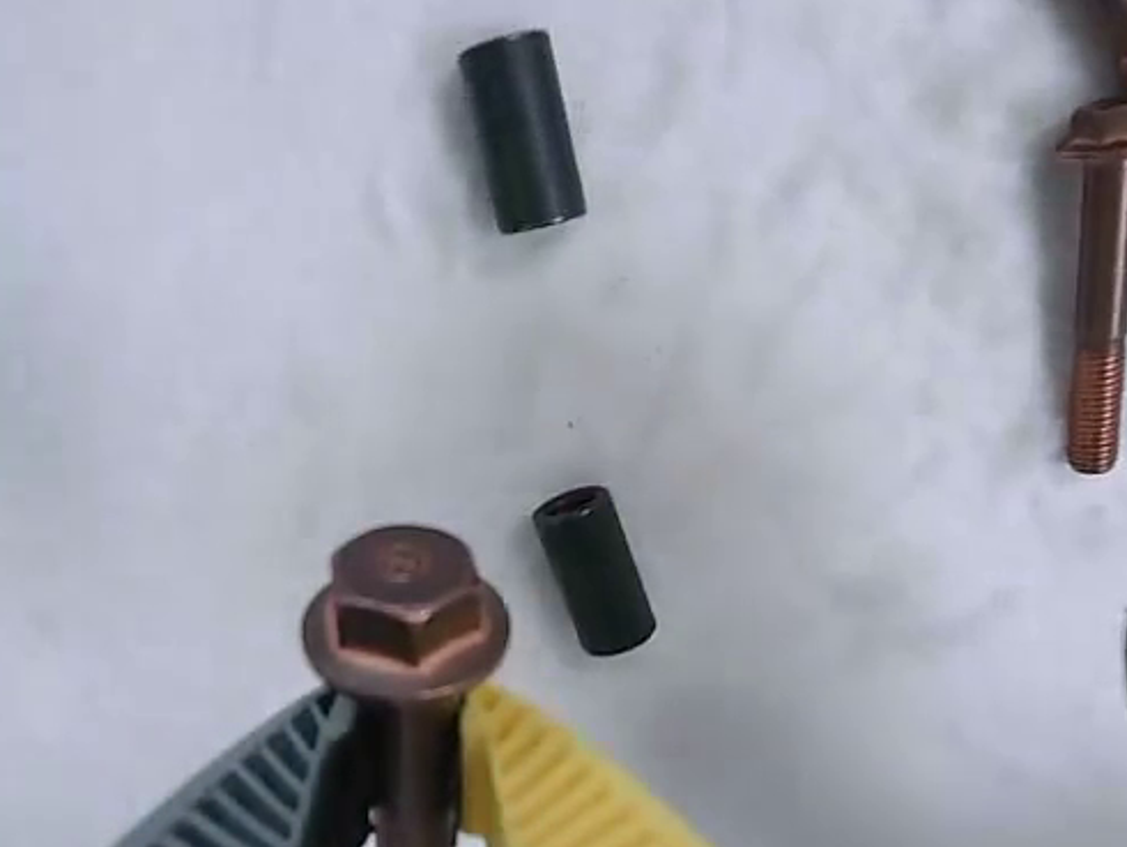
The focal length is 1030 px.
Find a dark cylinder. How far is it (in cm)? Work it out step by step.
Pixel: (509, 72)
Endpoints: (482, 141), (567, 120)
Apparent size = sqrt((567 - 482)^2 + (141 - 120)^2) = 88 px
Real size: about 1.8 cm
Distance = focal length * real size / apparent size = 1030 * 1.8 / 88 = 21.1 cm
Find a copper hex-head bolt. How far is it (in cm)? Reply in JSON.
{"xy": [408, 629], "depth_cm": 9.9}
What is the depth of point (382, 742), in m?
0.11
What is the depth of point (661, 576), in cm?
24.2
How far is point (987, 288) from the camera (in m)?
0.22
